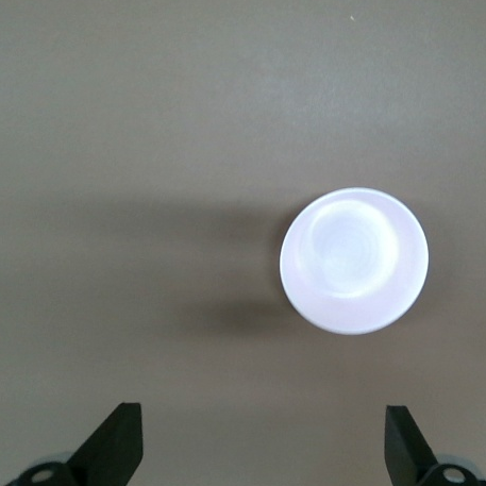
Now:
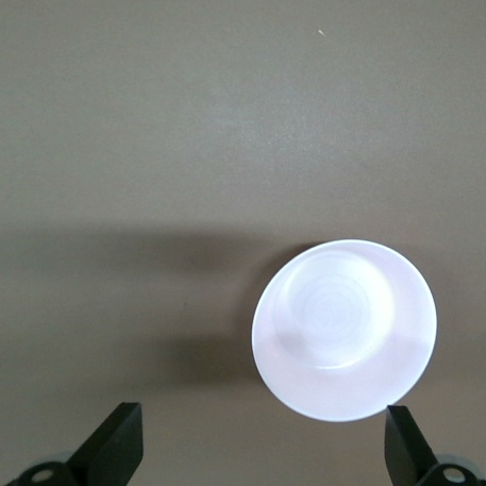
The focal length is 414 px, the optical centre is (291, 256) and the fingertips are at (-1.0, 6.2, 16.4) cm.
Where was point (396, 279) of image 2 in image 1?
[400, 226]
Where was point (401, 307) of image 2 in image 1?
[403, 250]
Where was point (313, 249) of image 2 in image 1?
[331, 194]
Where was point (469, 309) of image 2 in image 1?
[463, 258]
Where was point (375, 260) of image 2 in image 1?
[384, 209]
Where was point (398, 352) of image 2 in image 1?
[397, 286]
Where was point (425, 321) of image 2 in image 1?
[420, 262]
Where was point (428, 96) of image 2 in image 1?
[440, 74]
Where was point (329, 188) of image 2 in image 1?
[351, 149]
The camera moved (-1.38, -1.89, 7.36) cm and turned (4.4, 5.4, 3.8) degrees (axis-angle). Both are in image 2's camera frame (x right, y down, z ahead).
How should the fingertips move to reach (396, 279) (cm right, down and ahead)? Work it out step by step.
In image 1: (400, 226)
Lens distortion: small
Corrected for the turn = (400, 226) rotated by (-4.4, -5.4, -3.8) degrees = (358, 252)
Shift in x = 358 - 396 = -38 px
Pixels from centre = 358 - 291 = 67 px
Depth = (focal length * move right - pixels from centre * move ahead) / shift = (414 * (-1.38) - 67 * 7.36) / (-38) = (-571.32 - 493.12) / (-38) = -1064.44 / (-38) = 28.0 cm
Right of the camera = (x - centre x) * depth / focal length = (396 - 291) * 28.0 / 414 = 7.1 cm
Down from the camera = (y - centre y) * depth / focal length = (279 - 256) * 28.0 / 414 = 1.6 cm
From the fingertips = (right, down, depth) - fingertips = (7.1, 1.6, 28.0) - (-1.0, 6.2, 16.4) = (8.1, -4.6, 11.6) cm
Is that point where the fingertips would close? no
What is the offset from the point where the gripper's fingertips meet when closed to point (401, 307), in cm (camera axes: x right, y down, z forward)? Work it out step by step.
In image 1: (403, 250)
Lens distortion: small
Corrected for the turn = (403, 250) rotated by (-4.4, -5.4, -3.8) degrees = (363, 276)
Shift in x = 363 - 401 = -38 px
Pixels from centre = 363 - 291 = 72 px
Depth = (focal length * move right - pixels from centre * move ahead) / shift = (414 * (-1.38) - 72 * 7.36) / (-38) = (-571.32 - 529.92) / (-38) = -1101.24 / (-38) = 29.0 cm
Right of the camera = (x - centre x) * depth / focal length = (401 - 291) * 29.0 / 414 = 7.7 cm
Down from the camera = (y - centre y) * depth / focal length = (307 - 256) * 29.0 / 414 = 3.6 cm
From the fingertips = (right, down, depth) - fingertips = (7.7, 3.6, 29.0) - (-1.0, 6.2, 16.4) = (8.7, -2.6, 12.6) cm
Is that point where the fingertips would close? no
